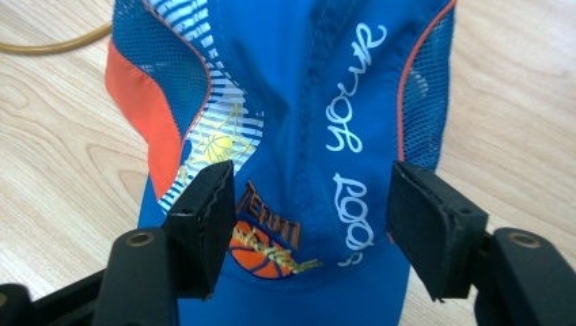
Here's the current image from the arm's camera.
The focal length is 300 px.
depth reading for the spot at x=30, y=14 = 211 millimetres.
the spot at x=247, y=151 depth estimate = 127 millimetres.
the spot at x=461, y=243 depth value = 67 millimetres.
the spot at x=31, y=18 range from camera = 210 millimetres.
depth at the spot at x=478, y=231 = 66 millimetres.
